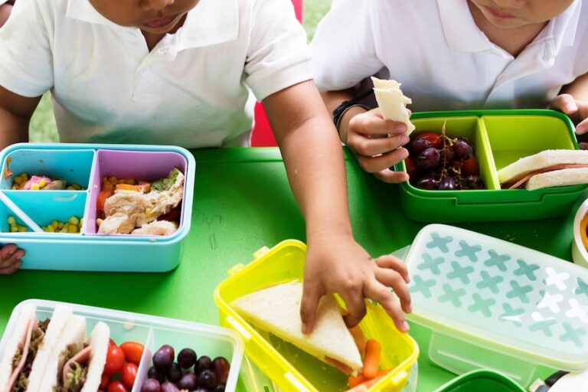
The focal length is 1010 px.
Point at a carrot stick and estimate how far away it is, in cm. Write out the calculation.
Position in the image: (371, 358)
Edge pixels: (370, 377), (374, 339)
Size in pixels = sqrt((374 - 370)^2 + (377 - 339)^2) = 38 px
True size ≈ 3.4 cm
Depth = focal length * true size / size in pixels = 1010 * 3.4 / 38 = 90.4 cm
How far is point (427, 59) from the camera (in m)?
1.088
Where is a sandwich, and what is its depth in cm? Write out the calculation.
Position in the image: (289, 325)
Edge pixels: (243, 295), (360, 355)
Size in pixels = sqrt((360 - 243)^2 + (355 - 295)^2) = 131 px
True size ≈ 11.7 cm
Depth = focal length * true size / size in pixels = 1010 * 11.7 / 131 = 90.2 cm
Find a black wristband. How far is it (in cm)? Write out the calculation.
Position in the image: (349, 106)
Edge pixels: (333, 119), (372, 89)
Size in pixels = sqrt((372 - 333)^2 + (119 - 89)^2) = 49 px
True size ≈ 5.4 cm
Depth = focal length * true size / size in pixels = 1010 * 5.4 / 49 = 111.3 cm
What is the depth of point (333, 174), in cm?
98.1
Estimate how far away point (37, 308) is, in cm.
89.9
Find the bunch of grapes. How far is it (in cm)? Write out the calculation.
Position in the image: (442, 163)
Edge pixels: (409, 152), (483, 181)
Size in pixels = sqrt((483 - 409)^2 + (181 - 152)^2) = 79 px
True size ≈ 8.0 cm
Depth = focal length * true size / size in pixels = 1010 * 8.0 / 79 = 102.3 cm
